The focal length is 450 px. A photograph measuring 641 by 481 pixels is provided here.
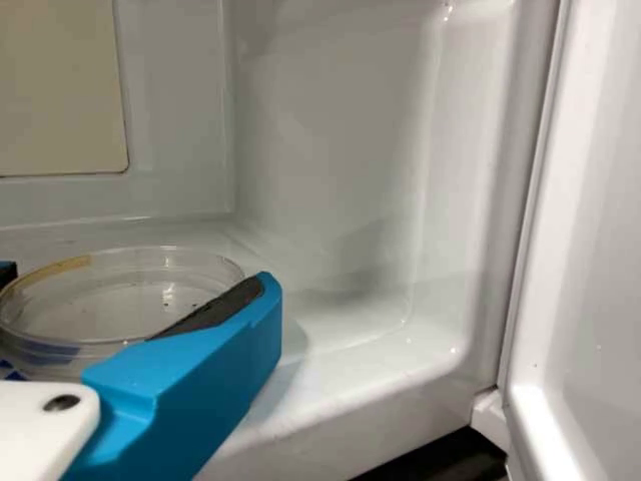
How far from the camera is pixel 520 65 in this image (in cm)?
11.0

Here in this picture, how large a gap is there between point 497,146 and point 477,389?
77mm

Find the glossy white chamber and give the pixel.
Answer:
(332, 150)

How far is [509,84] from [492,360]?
0.267 feet

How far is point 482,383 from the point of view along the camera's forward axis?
14.4cm

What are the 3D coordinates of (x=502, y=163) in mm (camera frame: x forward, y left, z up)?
(118, -47, 20)

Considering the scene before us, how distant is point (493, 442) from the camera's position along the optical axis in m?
0.144

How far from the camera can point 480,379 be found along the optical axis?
143 mm

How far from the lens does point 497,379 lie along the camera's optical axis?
0.144 m

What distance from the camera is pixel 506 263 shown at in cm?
12.6

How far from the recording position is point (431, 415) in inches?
5.41

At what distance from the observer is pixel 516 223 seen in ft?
0.402

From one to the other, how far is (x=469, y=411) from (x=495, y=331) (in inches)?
1.18

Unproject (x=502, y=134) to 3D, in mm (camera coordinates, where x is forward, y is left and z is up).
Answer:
(116, -46, 27)
